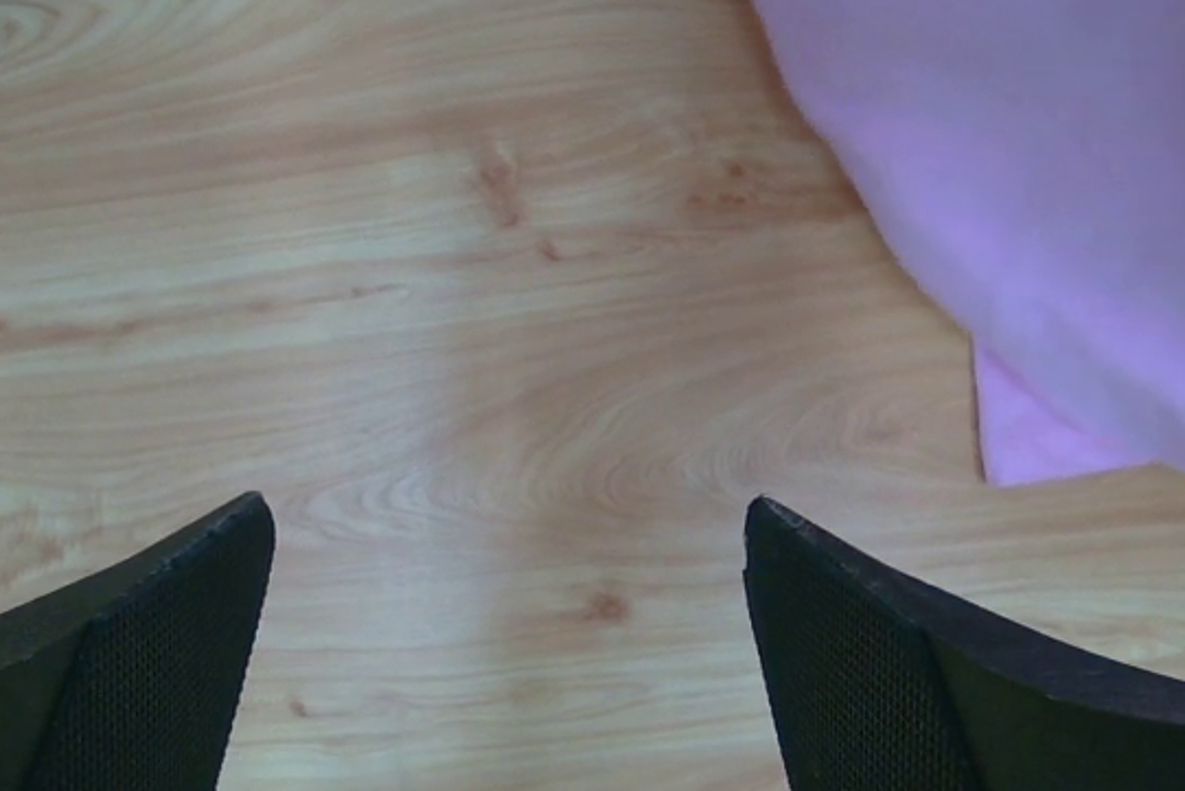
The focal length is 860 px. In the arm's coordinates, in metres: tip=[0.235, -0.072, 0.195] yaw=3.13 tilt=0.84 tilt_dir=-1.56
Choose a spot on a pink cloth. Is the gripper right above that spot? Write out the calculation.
Pink cloth: pixel (986, 38)
Where the gripper would land: (524, 448)
Error right in the image ≈ 0.175 m
Error up in the image ≈ 0.157 m
Image right, in the arm's axes = (cos(yaw), sin(yaw)) = (cos(3.13), sin(3.13)) = (-1.000, 0.012)
Image up, in the arm's axes = (-sin(yaw), cos(yaw)) = (-0.012, -1.000)
Move = error right × image right + error up × image up = 0.175 × (-1.000, 0.012) + 0.157 × (-0.012, -1.000) = (-0.177, -0.155) m
New position = tip + move = (0.235, -0.072) + (-0.177, -0.155) = (0.058, -0.227) m
Distance to move = √((-0.177)² + (-0.155)²) = 0.235 m
Lined up (within 0.02 m)? 0.235 ≥ 0.02, so no
